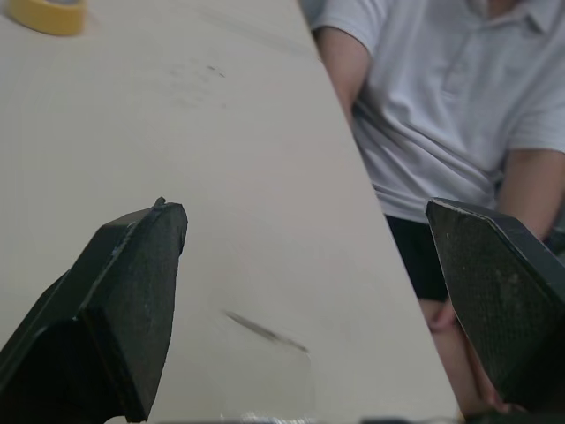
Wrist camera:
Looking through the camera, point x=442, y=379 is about 20 cm away.
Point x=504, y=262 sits 7 cm from the camera.
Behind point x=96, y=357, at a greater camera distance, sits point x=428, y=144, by 62 cm.
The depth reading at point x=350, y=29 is 63 cm.
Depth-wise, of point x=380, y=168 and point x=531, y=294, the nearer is point x=531, y=294.
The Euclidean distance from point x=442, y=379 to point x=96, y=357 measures 20 cm.
